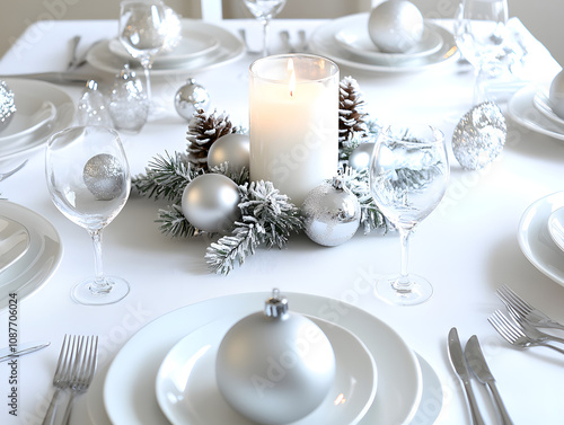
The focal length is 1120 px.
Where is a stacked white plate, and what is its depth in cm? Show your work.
Pixel: (182, 58)
Endpoints: (88, 61), (243, 44)
Size in the image = √((243 - 88)² + (61 - 44)²) = 156 px
Real size ≈ 25.6 cm
Distance = focal length · real size / size in the image = 1120 · 25.6 / 156 = 183.8 cm
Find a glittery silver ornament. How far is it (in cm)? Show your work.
Pixel: (331, 213)
Endpoints: (327, 246), (335, 177)
Size in the image = √((335 - 327)² + (246 - 177)²) = 69 px
Real size ≈ 7.7 cm
Distance = focal length · real size / size in the image = 1120 · 7.7 / 69 = 125.0 cm
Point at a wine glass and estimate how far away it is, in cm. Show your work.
Pixel: (407, 195)
Endpoints: (401, 303), (414, 125)
Size in the image = √((414 - 401)² + (303 - 125)²) = 178 px
Real size ≈ 18.4 cm
Distance = focal length · real size / size in the image = 1120 · 18.4 / 178 = 115.8 cm
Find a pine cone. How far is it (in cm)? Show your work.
Pixel: (350, 109)
Endpoints: (350, 77), (350, 138)
Size in the image = 138 - 77 = 61 px
Real size ≈ 7.7 cm
Distance = focal length · real size / size in the image = 1120 · 7.7 / 61 = 141.4 cm
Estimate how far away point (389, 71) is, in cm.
173.5
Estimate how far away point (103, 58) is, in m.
1.827
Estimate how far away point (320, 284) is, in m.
1.205
